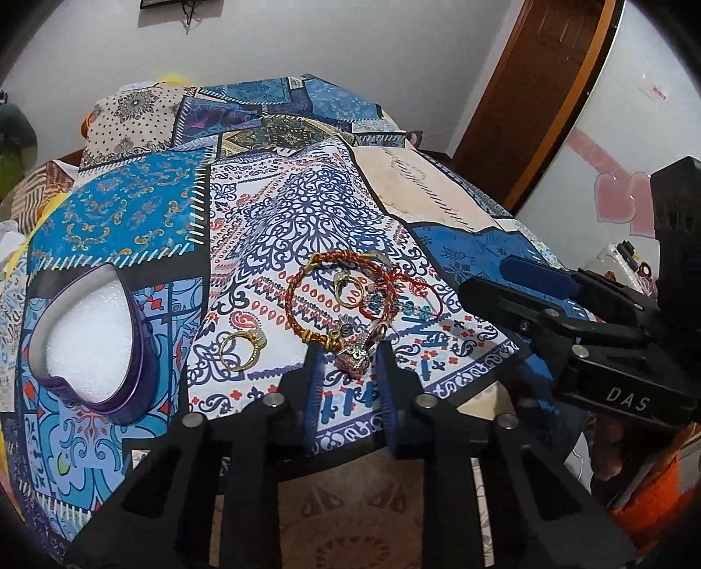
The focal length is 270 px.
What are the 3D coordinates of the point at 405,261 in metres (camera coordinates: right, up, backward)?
(0.037, 0.015, -0.183)

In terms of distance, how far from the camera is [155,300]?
0.515 feet

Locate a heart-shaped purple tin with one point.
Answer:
(88, 337)

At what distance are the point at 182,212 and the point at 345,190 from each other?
15.3cm

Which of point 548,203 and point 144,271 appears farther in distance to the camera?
point 548,203

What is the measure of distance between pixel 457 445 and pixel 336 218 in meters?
0.161

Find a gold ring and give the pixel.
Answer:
(240, 348)

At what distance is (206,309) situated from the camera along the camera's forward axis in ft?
0.524

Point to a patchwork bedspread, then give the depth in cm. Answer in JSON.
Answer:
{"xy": [281, 210], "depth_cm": 18.4}

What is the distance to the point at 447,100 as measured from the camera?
1605 mm

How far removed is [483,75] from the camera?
1.456m

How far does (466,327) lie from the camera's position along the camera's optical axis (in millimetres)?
143

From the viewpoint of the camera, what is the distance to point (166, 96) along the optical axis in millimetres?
374

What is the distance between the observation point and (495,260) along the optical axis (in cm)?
22.3

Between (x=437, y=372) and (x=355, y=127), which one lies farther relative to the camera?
(x=355, y=127)

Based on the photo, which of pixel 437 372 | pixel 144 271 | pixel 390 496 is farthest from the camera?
pixel 144 271

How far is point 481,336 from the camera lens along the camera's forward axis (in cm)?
13.6

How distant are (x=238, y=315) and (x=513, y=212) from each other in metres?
1.351

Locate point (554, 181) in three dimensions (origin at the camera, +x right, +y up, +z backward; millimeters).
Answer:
(893, 443, -872)

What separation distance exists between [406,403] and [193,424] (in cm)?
6.6
